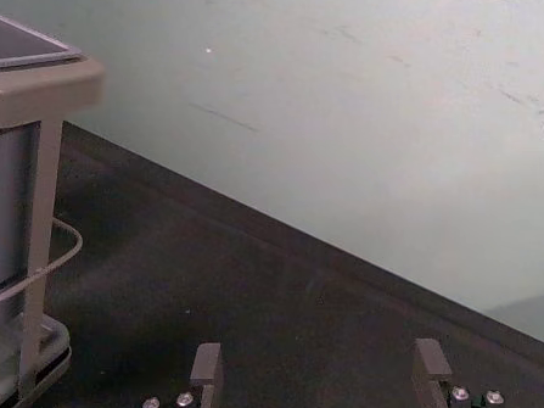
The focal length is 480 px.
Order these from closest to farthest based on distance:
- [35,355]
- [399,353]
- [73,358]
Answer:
[35,355] → [73,358] → [399,353]

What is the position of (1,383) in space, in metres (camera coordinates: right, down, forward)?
(-0.117, 0.077, 0.213)

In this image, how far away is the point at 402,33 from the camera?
2.000 feet

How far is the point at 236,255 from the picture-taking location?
37.8 centimetres

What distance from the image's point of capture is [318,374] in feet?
0.98

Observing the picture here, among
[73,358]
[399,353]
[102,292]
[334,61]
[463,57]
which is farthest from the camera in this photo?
[334,61]

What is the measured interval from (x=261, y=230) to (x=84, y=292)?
159mm

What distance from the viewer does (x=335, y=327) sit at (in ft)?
1.11

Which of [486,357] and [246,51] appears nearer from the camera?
[486,357]

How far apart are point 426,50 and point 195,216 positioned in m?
0.39

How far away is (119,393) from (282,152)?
1.718ft

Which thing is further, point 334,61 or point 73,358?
point 334,61

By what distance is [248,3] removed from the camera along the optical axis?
25.99 inches

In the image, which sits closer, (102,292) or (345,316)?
(102,292)

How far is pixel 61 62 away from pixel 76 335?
170 mm

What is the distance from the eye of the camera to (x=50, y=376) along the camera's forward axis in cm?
24.0

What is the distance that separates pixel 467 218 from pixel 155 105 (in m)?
0.51

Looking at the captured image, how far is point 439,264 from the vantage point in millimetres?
724

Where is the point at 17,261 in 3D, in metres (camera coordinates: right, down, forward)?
(-0.099, 0.022, 0.191)

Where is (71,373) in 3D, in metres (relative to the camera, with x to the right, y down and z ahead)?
(-0.104, 0.088, 0.254)

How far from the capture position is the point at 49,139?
16.3 cm

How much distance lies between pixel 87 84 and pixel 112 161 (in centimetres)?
29.5

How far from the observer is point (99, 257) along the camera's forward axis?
33.4 centimetres
